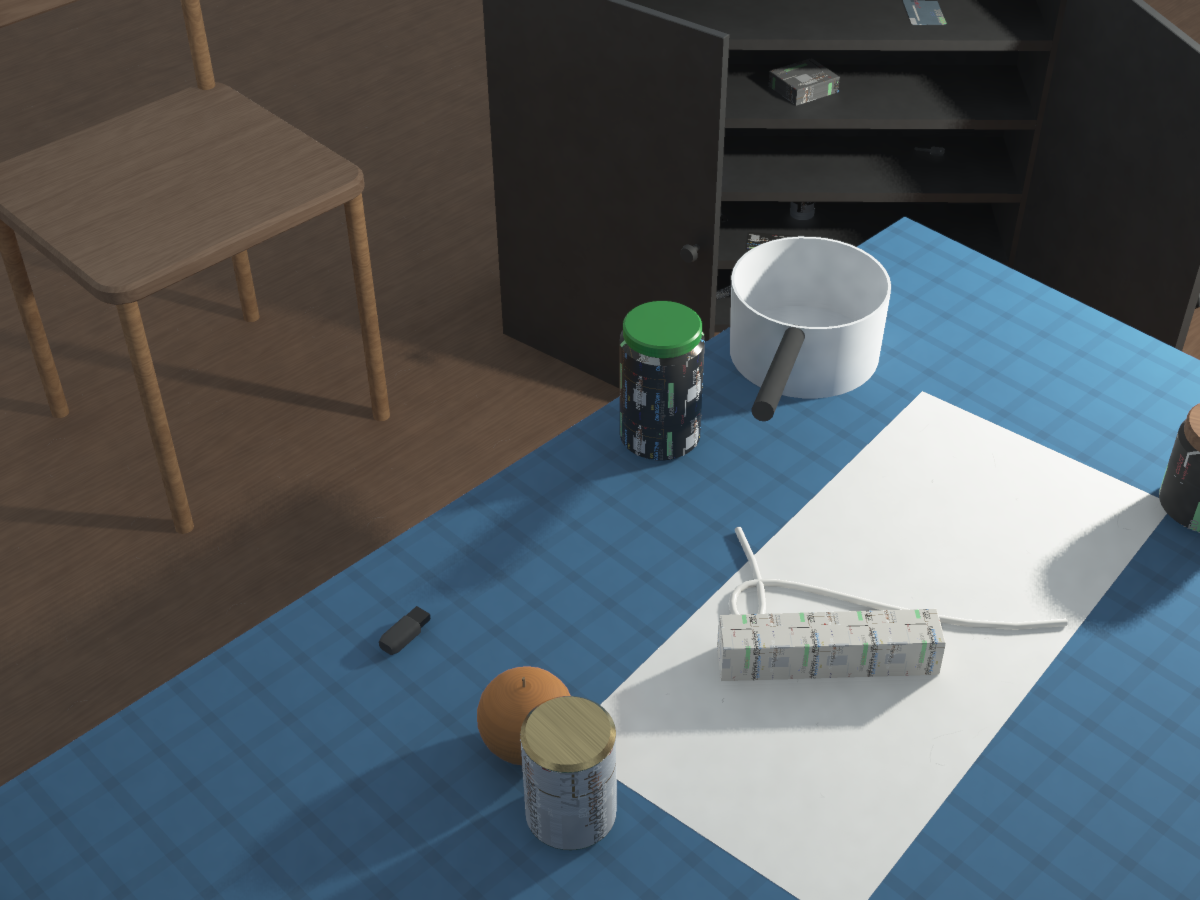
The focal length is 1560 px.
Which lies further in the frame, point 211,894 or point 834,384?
point 834,384

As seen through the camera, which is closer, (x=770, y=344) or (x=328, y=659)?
(x=328, y=659)

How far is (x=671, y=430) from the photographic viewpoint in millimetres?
1564

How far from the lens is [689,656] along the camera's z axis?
4.593 ft

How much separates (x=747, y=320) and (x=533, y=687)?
1.765ft

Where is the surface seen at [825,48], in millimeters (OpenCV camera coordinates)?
(345, -614, 2384)

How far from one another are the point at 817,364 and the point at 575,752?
60.7cm

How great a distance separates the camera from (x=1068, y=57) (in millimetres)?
2348

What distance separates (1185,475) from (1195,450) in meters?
0.029

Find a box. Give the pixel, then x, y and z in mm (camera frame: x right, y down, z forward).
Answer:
[830, 644], at (200, 169, 1352)

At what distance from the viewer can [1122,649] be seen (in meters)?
1.402

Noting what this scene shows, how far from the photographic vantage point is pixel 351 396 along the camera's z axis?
103.33 inches

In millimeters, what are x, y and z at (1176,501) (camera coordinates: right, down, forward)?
(557, 50, 1506)

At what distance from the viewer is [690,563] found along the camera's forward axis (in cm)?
148.8

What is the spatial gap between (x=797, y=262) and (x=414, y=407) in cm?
101.3

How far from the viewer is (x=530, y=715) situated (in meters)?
1.213

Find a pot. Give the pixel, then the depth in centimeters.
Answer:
(806, 299), 178.2 centimeters

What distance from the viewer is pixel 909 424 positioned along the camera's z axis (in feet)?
5.369

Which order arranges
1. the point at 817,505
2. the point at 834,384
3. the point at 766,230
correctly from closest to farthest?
1. the point at 817,505
2. the point at 834,384
3. the point at 766,230
